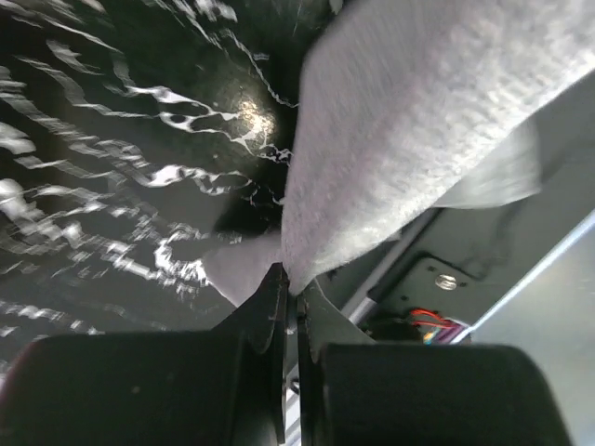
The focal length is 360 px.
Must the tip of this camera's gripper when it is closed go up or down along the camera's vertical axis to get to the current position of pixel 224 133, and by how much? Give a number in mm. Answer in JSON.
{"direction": "up", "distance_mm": 89}

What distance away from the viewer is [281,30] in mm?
238

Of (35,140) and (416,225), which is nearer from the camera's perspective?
(35,140)

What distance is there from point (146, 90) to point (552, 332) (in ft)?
1.529

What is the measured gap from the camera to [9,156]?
0.274m

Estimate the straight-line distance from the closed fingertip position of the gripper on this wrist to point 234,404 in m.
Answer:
0.116

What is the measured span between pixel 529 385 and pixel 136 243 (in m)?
0.331

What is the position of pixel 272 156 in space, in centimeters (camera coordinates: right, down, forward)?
(-2.0, -5.5, 28.3)

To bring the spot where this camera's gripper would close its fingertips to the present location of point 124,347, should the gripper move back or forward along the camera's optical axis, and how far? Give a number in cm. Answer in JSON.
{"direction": "back", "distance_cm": 11.7}

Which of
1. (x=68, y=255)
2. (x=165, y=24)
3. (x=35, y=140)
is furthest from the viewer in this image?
(x=68, y=255)

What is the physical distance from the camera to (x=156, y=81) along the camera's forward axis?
25.2 centimetres

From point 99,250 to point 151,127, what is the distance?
12.8 centimetres

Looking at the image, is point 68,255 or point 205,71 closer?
point 205,71

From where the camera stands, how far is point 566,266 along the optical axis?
1.143 ft

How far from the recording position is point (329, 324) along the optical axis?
0.084m

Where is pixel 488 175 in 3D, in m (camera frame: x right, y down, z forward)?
(0.152, -0.041, 0.288)

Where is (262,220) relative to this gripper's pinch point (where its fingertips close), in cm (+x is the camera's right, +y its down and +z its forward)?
(-2.9, -2.4, 16.3)

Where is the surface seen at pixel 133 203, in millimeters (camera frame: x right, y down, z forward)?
(-137, -19, 298)

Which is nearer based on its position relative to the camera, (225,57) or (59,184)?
(225,57)

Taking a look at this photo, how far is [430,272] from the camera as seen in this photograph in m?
0.342

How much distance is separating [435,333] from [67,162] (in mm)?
377

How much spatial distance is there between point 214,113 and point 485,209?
0.239 metres

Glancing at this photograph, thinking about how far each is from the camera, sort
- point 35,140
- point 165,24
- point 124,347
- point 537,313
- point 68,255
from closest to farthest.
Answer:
point 124,347 < point 165,24 < point 35,140 < point 68,255 < point 537,313

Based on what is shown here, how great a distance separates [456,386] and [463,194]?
0.296 meters

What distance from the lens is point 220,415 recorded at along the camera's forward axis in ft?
0.097

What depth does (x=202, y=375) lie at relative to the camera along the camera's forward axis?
3.1cm

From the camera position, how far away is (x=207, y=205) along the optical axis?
30.2cm
